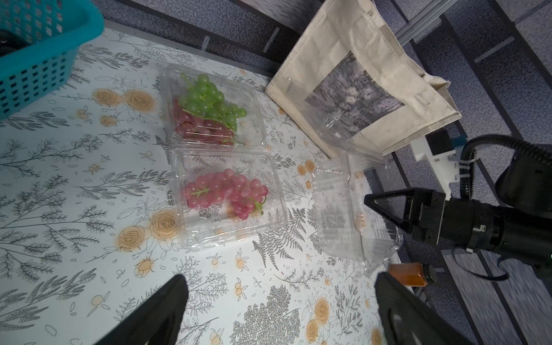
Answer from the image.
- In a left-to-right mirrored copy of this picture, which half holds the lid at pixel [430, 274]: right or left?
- Left.
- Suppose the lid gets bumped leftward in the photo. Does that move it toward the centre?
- Yes.
